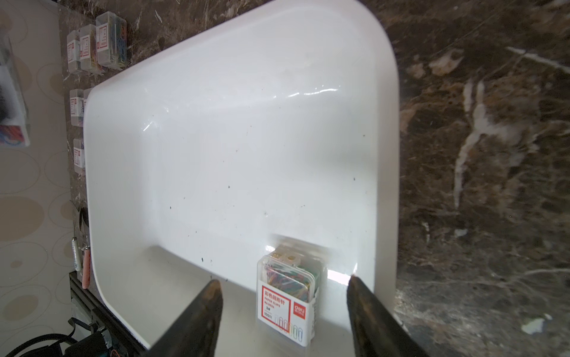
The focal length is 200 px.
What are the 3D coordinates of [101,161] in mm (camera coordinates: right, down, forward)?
(-236, -18, 257)

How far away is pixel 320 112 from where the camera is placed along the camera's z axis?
0.159 metres

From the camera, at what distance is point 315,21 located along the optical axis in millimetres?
96

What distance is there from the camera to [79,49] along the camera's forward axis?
0.386m

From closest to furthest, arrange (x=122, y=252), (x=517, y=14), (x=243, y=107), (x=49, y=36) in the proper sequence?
(x=517, y=14) < (x=243, y=107) < (x=122, y=252) < (x=49, y=36)

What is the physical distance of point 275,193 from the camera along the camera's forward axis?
0.607 feet

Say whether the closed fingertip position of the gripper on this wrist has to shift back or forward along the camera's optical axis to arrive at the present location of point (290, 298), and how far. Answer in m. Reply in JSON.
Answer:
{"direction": "forward", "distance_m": 0.060}

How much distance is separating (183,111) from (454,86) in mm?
261

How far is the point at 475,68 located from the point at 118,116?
35.6 cm

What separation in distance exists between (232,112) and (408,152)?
161 mm

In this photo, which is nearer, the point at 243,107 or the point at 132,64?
the point at 243,107

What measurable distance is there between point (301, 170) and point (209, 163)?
116mm

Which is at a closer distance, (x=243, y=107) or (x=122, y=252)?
(x=243, y=107)

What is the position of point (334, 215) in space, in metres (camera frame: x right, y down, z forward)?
(0.040, 0.028, 0.160)

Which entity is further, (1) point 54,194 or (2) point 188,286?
(1) point 54,194

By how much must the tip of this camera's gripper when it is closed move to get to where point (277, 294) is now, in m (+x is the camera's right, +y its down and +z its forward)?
(-0.006, 0.038, 0.067)

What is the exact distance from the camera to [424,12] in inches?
4.99

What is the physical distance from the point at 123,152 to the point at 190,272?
17.9cm

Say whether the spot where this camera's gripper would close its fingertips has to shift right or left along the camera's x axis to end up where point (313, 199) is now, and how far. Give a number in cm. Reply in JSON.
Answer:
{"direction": "right", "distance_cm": 2.4}

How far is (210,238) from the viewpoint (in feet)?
0.780

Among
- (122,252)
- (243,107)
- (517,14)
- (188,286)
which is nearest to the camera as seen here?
(517,14)

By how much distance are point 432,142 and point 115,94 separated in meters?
0.304

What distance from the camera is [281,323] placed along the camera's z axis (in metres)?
0.162

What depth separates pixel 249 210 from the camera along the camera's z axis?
202 millimetres

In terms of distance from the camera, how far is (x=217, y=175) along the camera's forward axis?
0.731 ft

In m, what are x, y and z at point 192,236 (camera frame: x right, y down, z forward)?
(-0.118, 0.071, 0.256)

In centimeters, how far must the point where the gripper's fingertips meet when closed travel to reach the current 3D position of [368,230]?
8.3
